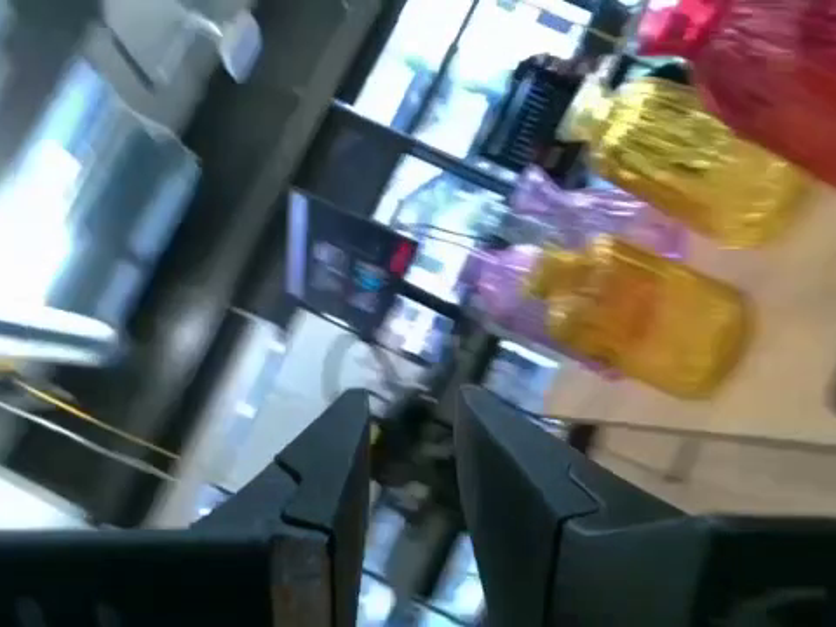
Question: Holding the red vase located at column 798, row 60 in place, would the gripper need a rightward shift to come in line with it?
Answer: Yep.

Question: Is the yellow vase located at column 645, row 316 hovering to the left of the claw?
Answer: Nope.

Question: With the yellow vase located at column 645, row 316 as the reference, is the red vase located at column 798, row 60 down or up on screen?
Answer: Up.

